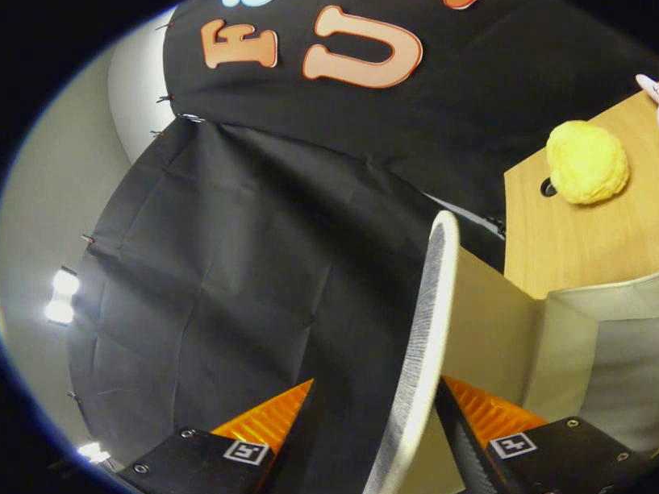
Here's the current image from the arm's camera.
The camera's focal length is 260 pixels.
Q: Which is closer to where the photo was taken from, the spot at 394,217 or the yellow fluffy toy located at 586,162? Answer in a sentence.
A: When the spot at 394,217 and the yellow fluffy toy located at 586,162 are compared by distance to the camera, the closer is the yellow fluffy toy located at 586,162.
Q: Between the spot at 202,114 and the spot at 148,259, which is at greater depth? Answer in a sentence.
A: Seen from the camera, of the spot at 202,114 and the spot at 148,259 the further one is the spot at 202,114.
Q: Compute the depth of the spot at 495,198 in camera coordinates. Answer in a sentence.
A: The spot at 495,198 appears at a camera distance of 82.4 cm.
